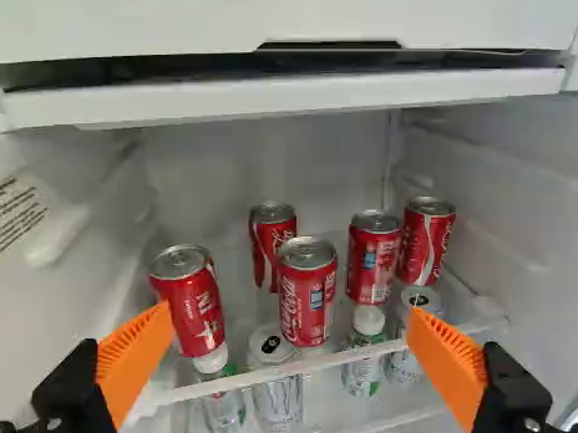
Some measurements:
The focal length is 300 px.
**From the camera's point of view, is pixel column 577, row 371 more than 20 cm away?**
yes

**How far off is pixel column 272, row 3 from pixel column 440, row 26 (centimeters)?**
My estimate is 9.4 cm.

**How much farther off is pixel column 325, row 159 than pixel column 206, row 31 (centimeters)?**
Estimated 33.6 cm.

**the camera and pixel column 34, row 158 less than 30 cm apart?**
yes

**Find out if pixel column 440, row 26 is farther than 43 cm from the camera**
no

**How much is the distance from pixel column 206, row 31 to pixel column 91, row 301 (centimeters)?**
20.0 cm

